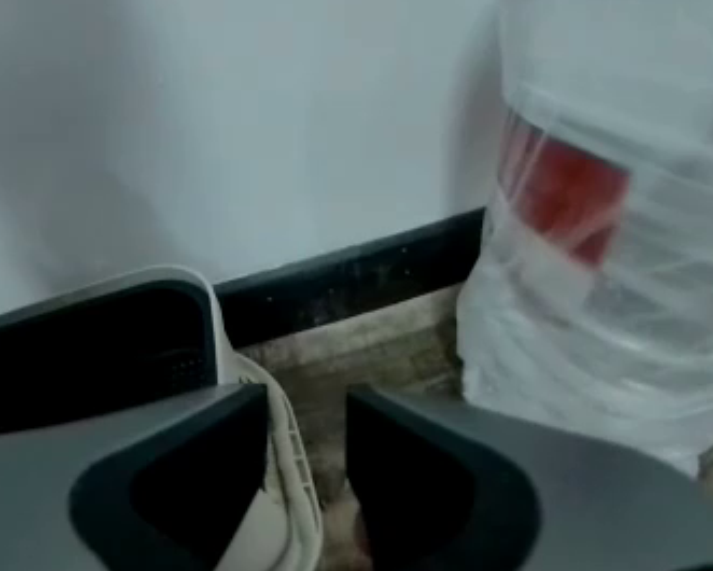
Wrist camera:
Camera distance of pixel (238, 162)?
0.25 meters.
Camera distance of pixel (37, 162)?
0.18 meters.
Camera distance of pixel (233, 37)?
0.18 meters.
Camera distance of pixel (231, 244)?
0.30 meters.
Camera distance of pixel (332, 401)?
0.36 meters.
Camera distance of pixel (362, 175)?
0.29 meters.
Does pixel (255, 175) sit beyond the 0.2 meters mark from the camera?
Yes.
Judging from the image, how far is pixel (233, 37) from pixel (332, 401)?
0.36 meters.
